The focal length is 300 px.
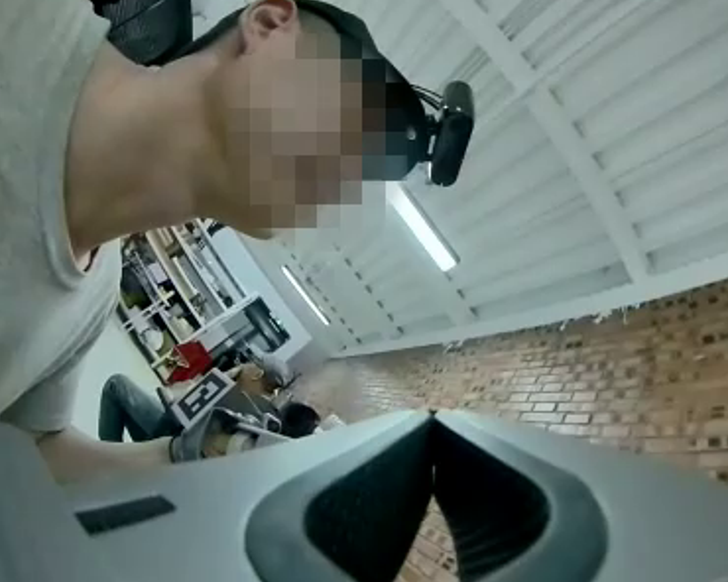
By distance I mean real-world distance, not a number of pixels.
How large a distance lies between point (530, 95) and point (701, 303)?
143.9cm

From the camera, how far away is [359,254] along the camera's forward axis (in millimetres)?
3669

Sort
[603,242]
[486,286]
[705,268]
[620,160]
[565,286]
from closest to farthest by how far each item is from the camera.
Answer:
[705,268]
[620,160]
[603,242]
[565,286]
[486,286]

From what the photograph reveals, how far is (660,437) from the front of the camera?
62.0 centimetres

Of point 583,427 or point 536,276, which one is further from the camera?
point 536,276

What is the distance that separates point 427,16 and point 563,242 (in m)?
1.834

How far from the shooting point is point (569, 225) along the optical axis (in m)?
1.617

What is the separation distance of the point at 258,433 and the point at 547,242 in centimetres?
213.8

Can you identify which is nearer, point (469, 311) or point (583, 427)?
point (583, 427)

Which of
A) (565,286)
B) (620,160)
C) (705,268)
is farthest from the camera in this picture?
(565,286)

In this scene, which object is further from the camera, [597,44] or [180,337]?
[180,337]

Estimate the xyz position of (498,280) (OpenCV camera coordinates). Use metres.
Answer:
(1.139, -0.082, 2.347)

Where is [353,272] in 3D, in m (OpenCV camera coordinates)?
(-0.148, -0.245, 3.975)

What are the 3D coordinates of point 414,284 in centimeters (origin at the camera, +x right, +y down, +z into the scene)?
(54.6, -7.2, 323.2)

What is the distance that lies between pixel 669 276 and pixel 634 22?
4.465 feet

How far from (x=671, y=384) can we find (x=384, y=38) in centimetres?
272.7

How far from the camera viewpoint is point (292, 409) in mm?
1380

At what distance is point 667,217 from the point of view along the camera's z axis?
110.3 centimetres

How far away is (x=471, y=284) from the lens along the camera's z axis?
8.571 ft

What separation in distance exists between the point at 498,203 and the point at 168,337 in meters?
4.463

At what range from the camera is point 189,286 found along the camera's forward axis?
4.182 meters

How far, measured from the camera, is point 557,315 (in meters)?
1.658

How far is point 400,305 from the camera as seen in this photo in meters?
3.692
